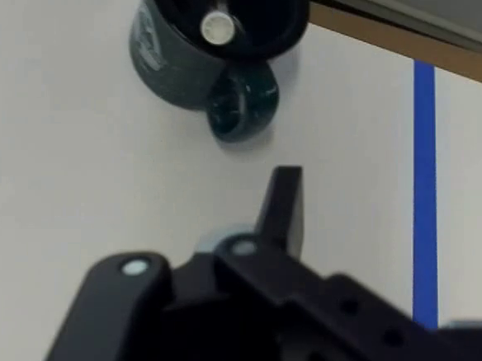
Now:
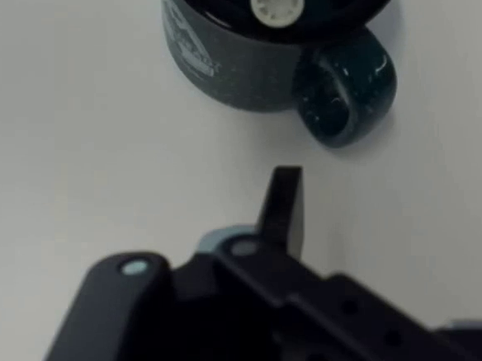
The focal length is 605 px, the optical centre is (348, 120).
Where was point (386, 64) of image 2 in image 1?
[274, 92]
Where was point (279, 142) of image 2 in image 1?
[188, 134]
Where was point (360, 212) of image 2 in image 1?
[231, 194]
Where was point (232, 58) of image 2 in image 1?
[176, 59]
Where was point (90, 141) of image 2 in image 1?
[56, 91]
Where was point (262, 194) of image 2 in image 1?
[166, 162]
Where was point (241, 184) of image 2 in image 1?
[153, 151]
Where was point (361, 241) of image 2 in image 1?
[226, 213]
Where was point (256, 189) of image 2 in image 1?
[163, 157]
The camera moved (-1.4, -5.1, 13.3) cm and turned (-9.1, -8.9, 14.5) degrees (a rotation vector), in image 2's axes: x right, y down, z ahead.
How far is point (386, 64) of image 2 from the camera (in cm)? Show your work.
Match in image 1: (274, 92)
Lens distortion: small
Without the rotation = (274, 92) rotated by (9.1, 8.9, -14.5) degrees = (350, 4)
Parallax in y = 4 − 64 = -60 px
Pixels from centre = 4 − 120 = -116 px
Depth = (focal length × move down − pixels from centre × move ahead) ÷ parallax = (605 × (-5.1) − (-116) × 13.3) ÷ (-60) = (-3085.5 − (-1542.8)) ÷ (-60) = -1542.7 ÷ (-60) = 25.7 cm
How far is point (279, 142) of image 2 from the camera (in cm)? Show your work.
Match in image 1: (188, 134)
Lens distortion: small
Without the rotation = (188, 134) rotated by (9.1, 8.9, -14.5) degrees = (280, 66)
Parallax in y = 66 − 142 = -76 px
Pixels from centre = 66 − 120 = -54 px
Depth = (focal length × move down − pixels from centre × move ahead) ÷ parallax = (605 × (-5.1) − (-54) × 13.3) ÷ (-76) = (-3085.5 − (-718.2)) ÷ (-76) = -2367.3 ÷ (-76) = 31.1 cm
